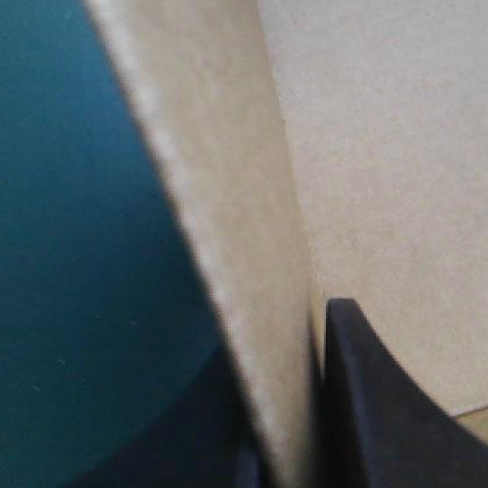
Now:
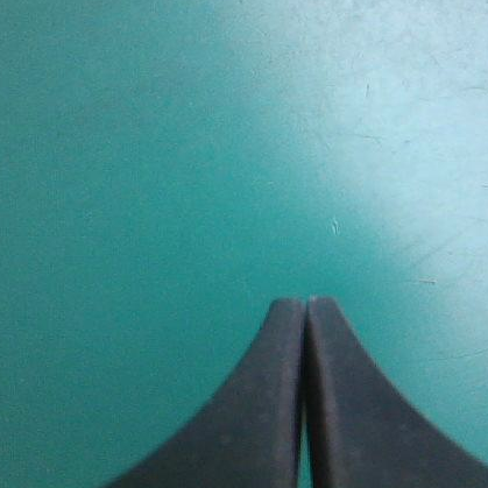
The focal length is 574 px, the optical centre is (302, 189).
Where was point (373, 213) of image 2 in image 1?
out of view
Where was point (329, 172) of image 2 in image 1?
out of view
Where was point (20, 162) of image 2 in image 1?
out of view
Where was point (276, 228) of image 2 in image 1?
out of view
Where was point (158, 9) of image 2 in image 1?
out of view
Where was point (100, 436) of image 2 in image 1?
out of view
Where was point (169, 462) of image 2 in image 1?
on the gripper
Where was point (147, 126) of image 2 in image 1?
out of view
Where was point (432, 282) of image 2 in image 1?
out of view
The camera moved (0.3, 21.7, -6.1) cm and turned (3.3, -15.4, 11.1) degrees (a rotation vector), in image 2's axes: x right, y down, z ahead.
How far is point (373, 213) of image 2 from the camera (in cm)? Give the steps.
In image 1: out of view, so can't triangulate
Depth by eye ≈ 27.9 cm
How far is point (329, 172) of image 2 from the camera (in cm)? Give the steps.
In image 1: out of view, so can't triangulate
Depth by eye ≈ 28.3 cm
